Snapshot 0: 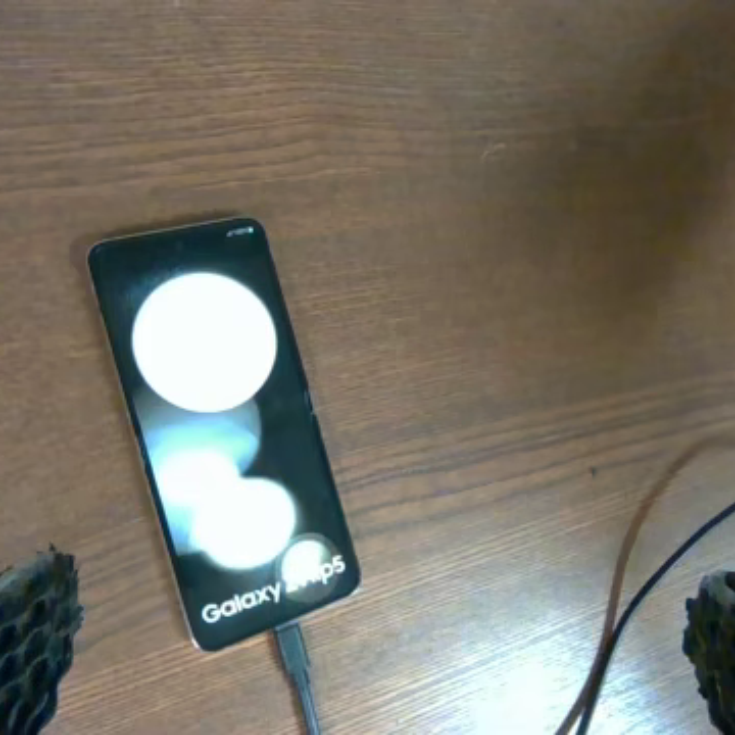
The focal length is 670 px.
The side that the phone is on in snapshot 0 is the left.
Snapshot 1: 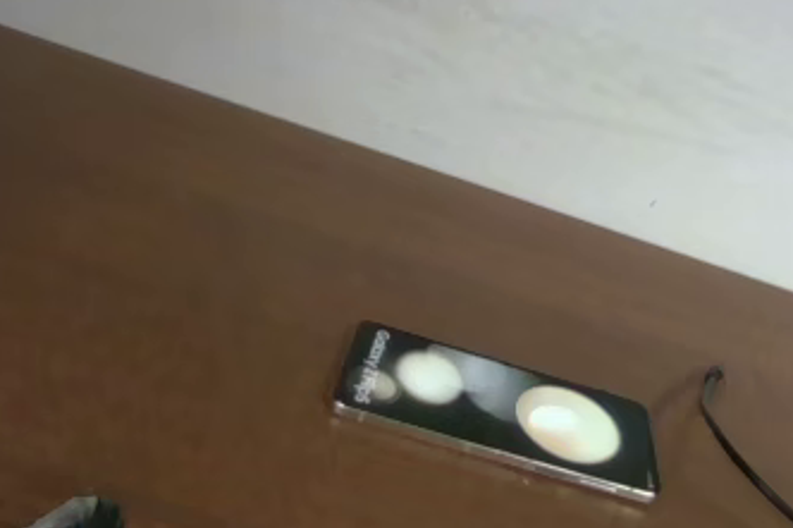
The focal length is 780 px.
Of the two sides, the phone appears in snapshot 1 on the right.
